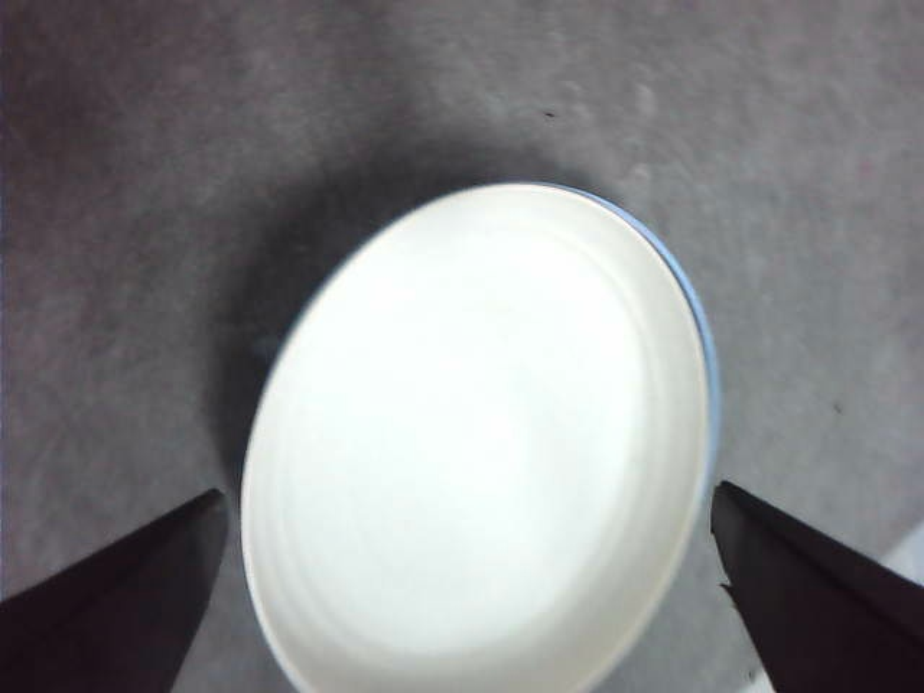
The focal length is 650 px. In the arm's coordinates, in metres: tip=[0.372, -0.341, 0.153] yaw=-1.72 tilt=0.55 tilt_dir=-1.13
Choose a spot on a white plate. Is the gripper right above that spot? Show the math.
White plate: at (482, 439)
Going straight down, the gripper lands at: (326, 418)
Offset right in the image: about 0.063 m
Offset up in the image: about -0.015 m
Image right, in the arm's axes = (cos(yaw), sin(yaw)) = (cos(-1.72), sin(-1.72)) = (-0.149, -0.989)
Image up, in the arm's axes = (-sin(yaw), cos(yaw)) = (0.989, -0.149)
Move = offset right * image right + offset up * image up = 0.063 * (-0.149, -0.989) + (-0.015) * (0.989, -0.149) = (-0.024, -0.060) m
Goal = tip + move = (0.372, -0.341) + (-0.024, -0.060) = (0.348, -0.401) m
Length of the move = sqrt((-0.024)^2 + (-0.060)^2) = 0.065 m
Lined up (within 0.02 m)? 0.065 >= 0.02, so no
